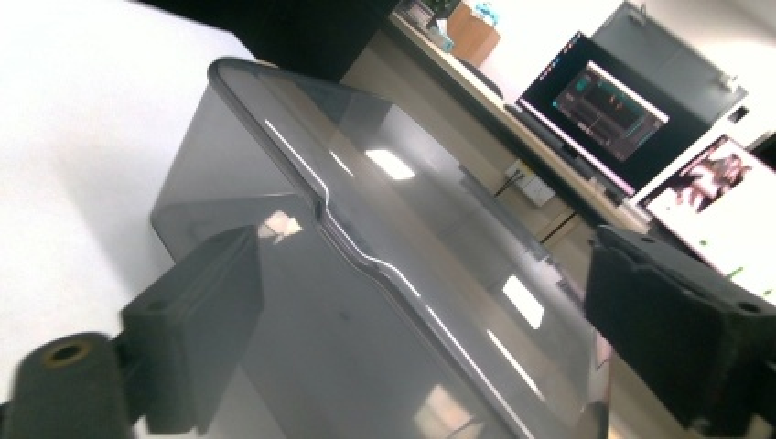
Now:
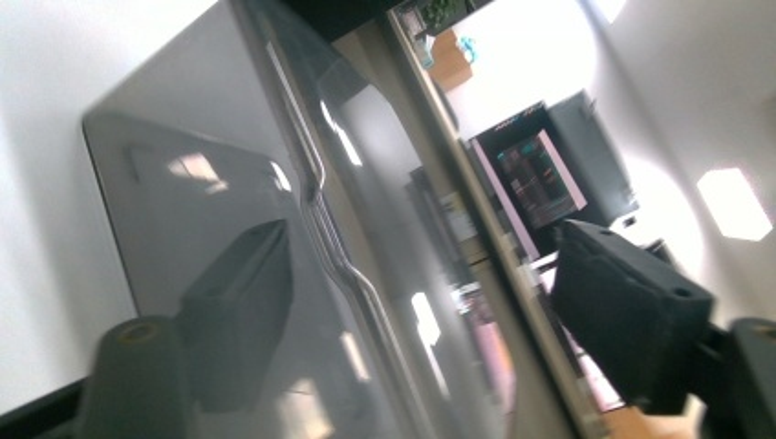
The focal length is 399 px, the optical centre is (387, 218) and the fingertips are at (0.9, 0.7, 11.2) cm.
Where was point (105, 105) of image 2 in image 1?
[161, 201]
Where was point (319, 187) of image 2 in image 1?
[325, 203]
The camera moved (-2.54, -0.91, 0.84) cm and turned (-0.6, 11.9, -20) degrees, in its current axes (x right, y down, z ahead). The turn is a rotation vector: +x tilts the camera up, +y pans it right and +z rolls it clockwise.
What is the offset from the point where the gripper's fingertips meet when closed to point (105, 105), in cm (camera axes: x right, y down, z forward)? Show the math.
Same point in image 1: (161, 201)
Lens distortion: small
Without the rotation = (161, 201) rotated by (0.6, -11.9, 20) degrees = (61, 90)
Shift in x = 61 - 105 = -44 px
Pixels from centre = 61 - 387 = -326 px
Depth = (focal length × move right - pixels from centre × move ahead) / shift = (399 × (-2.54) - (-326) × 0.84) / (-44) = (-1013.46 - (-273.84)) / (-44) = -739.62 / (-44) = 16.8 cm
Right of the camera = (x - centre x) × depth / focal length = (105 - 387) × 16.8 / 399 = -11.9 cm
Down from the camera = (y - centre y) × depth / focal length = (105 - 218) × 16.8 / 399 = -4.8 cm
From the fingertips = (right, down, depth) - fingertips = (-11.9, -4.8, 16.8) - (0.9, 0.7, 11.2) = (-12.8, -5.5, 5.6) cm
Between the fingers? no
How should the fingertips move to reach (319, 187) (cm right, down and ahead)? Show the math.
Same point in image 1: (325, 203)
Lens distortion: small
Without the rotation = (325, 203) rotated by (0.6, -11.9, 20) degrees = (248, 162)
Shift in x = 248 - 319 = -71 px
Pixels from centre = 248 - 387 = -139 px
Depth = (focal length × move right - pixels from centre × move ahead) / shift = (399 × (-2.54) - (-139) × 0.84) / (-71) = (-1013.46 - (-116.76)) / (-71) = -896.7 / (-71) = 12.6 cm
Right of the camera = (x - centre x) × depth / focal length = (319 - 387) × 12.6 / 399 = -2.1 cm
Down from the camera = (y - centre y) × depth / focal length = (187 - 218) × 12.6 / 399 = -1.0 cm
From the fingertips = (right, down, depth) - fingertips = (-2.1, -1.0, 12.6) - (0.9, 0.7, 11.2) = (-3.0, -1.7, 1.4) cm
Between the fingers? no
